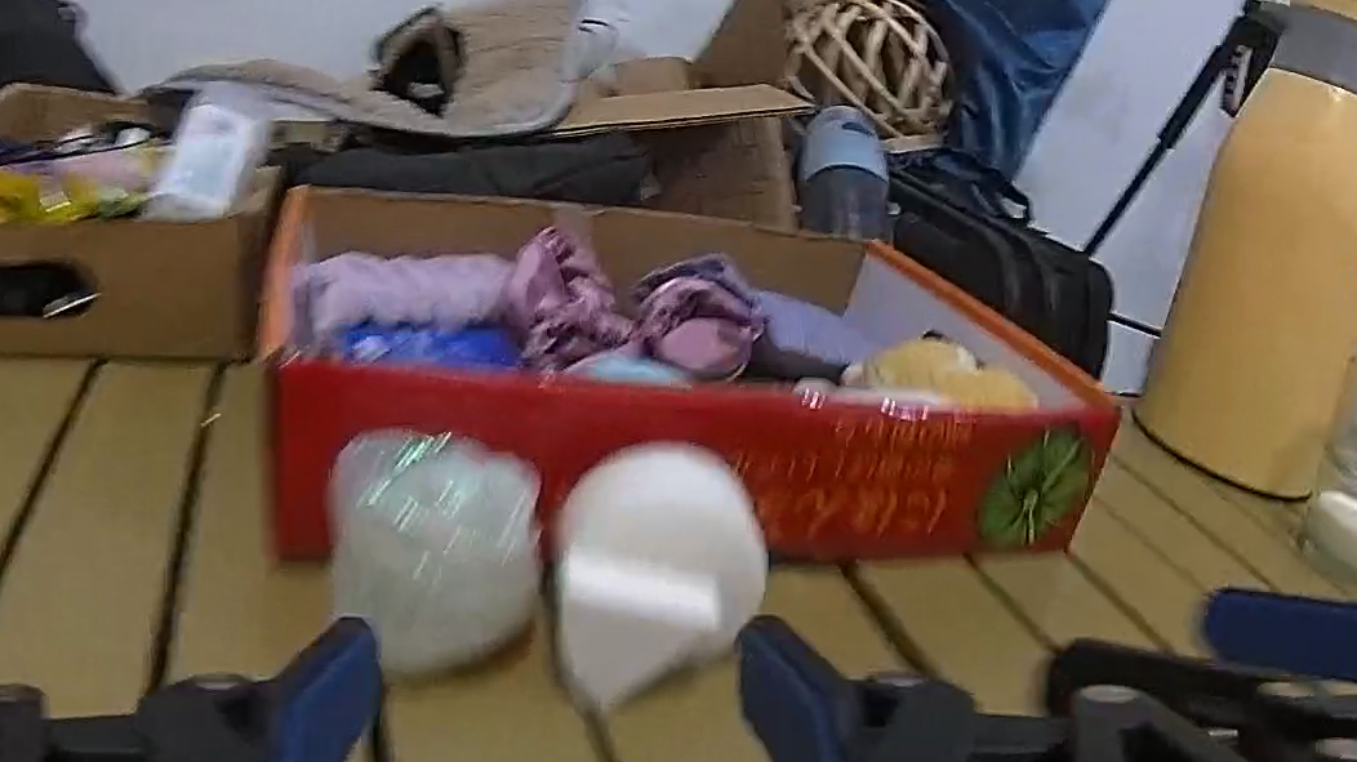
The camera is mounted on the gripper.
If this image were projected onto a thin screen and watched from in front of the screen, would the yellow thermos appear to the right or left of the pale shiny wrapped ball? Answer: right
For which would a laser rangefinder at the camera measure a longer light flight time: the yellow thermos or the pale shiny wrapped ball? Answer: the yellow thermos
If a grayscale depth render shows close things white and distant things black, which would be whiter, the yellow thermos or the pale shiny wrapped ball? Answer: the pale shiny wrapped ball
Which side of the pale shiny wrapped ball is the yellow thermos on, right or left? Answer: right
